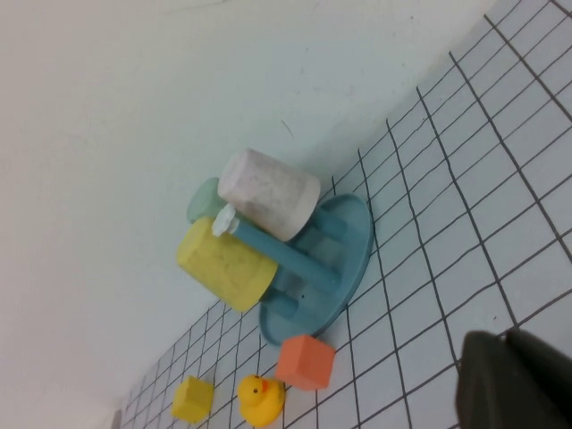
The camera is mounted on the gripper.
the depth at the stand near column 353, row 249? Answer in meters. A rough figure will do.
Roughly 0.47 meters.
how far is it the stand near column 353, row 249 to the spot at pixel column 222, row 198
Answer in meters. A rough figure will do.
Looks like 0.12 meters.
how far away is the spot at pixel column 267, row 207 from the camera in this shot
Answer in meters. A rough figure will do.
Its depth is about 0.45 meters.
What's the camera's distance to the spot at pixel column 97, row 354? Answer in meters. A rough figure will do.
It's about 0.77 meters away.
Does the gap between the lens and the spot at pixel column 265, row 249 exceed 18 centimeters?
yes
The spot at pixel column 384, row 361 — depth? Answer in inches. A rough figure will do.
Looks like 15 inches.
